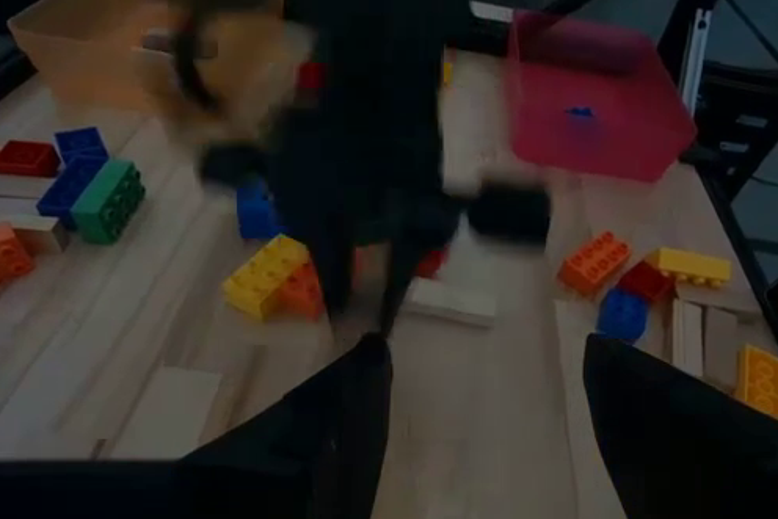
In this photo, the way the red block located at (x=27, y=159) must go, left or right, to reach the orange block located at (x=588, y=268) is right.
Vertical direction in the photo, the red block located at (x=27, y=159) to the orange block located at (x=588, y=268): down.
